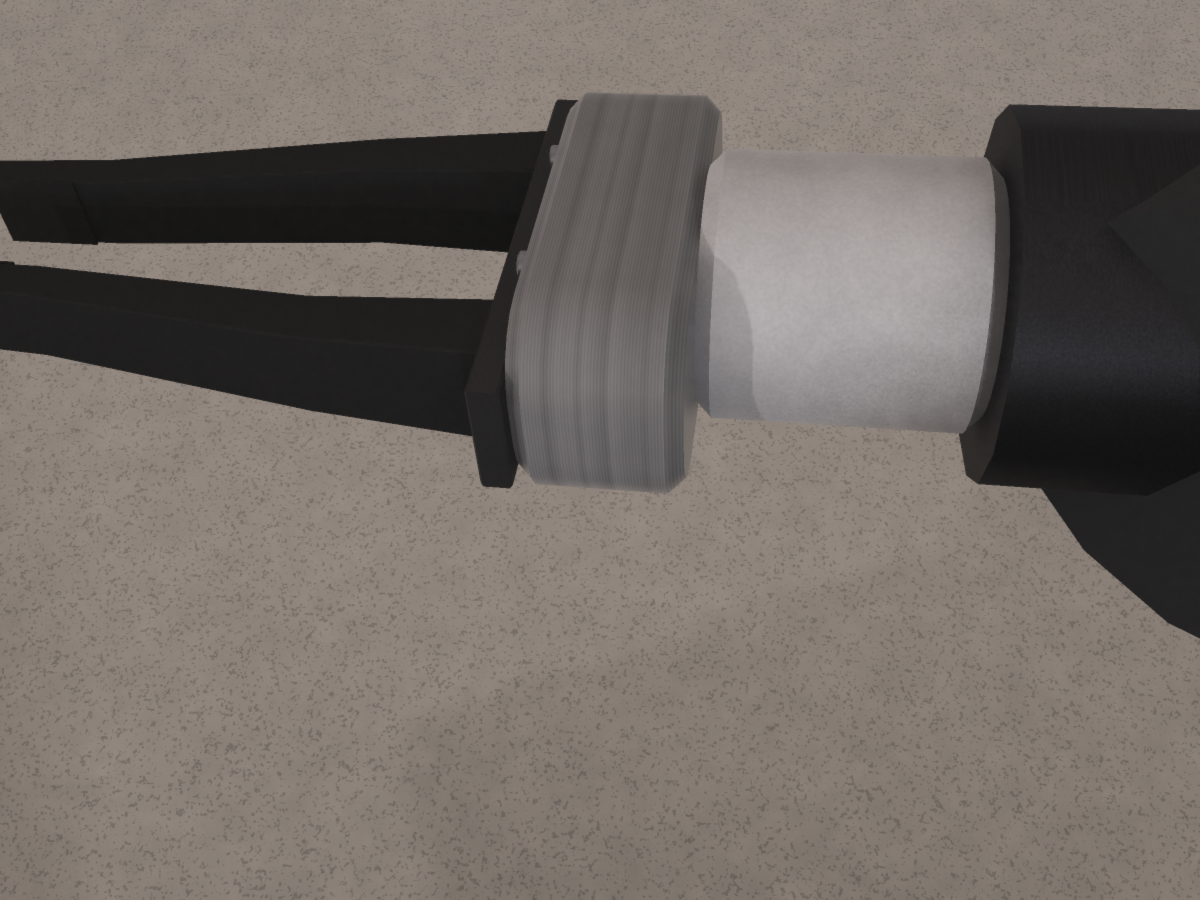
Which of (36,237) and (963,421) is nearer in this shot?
(963,421)

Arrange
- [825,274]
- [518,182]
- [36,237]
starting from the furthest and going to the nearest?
1. [36,237]
2. [518,182]
3. [825,274]

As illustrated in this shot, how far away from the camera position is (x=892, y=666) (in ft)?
4.95

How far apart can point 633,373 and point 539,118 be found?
1919 mm

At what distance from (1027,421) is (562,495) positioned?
56.56 inches

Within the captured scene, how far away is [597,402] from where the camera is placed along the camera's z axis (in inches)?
8.34

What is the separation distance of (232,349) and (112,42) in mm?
2181

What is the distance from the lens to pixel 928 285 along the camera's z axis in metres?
0.22

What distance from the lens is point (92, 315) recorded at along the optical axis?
24.1cm

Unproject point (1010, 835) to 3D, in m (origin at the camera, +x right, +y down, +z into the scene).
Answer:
(0.451, 0.424, 1.393)

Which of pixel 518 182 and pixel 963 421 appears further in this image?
pixel 518 182

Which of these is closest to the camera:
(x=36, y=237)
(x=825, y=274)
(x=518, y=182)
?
(x=825, y=274)

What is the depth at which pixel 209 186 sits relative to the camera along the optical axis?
0.880ft

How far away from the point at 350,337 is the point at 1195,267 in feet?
0.46

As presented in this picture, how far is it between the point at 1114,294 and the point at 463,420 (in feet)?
0.37

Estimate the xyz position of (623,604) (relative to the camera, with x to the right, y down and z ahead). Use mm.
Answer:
(29, 189, 1555)

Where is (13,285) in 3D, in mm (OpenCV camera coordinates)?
(-114, -32, 245)

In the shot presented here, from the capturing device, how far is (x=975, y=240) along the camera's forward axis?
0.21 metres

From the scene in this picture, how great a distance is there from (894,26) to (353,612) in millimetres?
1384

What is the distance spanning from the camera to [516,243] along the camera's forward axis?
24.0 cm

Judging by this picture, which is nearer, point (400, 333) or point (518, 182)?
point (400, 333)

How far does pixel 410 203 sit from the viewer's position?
0.27 metres

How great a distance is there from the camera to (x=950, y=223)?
21.7cm
